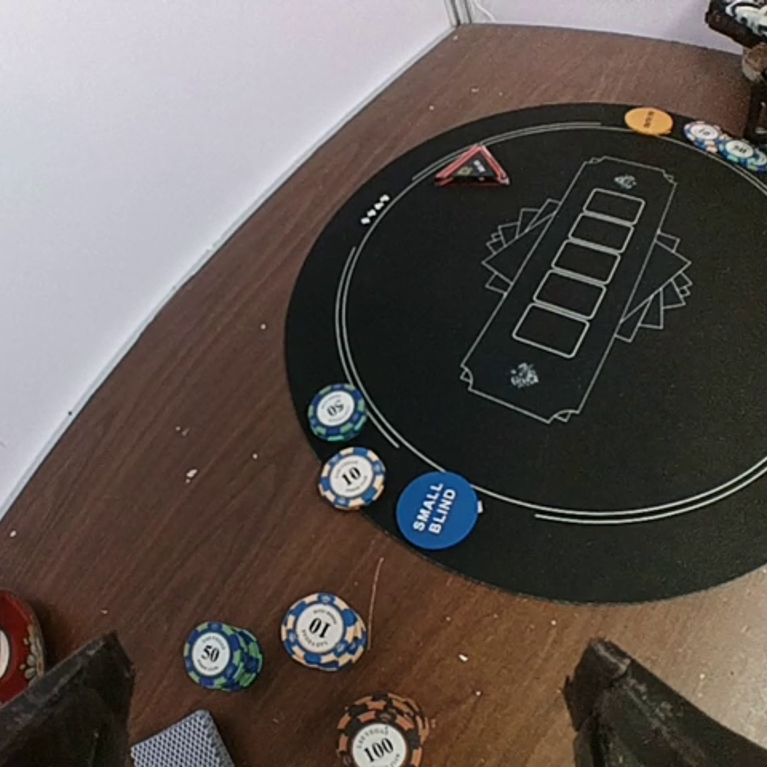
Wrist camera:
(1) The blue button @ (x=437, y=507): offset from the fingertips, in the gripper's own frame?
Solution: right by 5.1 centimeters, down by 9.7 centimeters, forward by 19.2 centimeters
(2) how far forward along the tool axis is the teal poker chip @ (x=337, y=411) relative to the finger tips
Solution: approximately 26.3 centimeters
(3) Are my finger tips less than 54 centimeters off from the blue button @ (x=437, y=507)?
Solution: yes
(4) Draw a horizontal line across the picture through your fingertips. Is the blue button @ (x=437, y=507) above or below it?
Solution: above
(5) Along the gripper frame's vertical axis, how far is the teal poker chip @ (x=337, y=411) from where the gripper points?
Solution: down by 6.9 centimeters
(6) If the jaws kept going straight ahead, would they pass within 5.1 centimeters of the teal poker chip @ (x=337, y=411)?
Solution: no
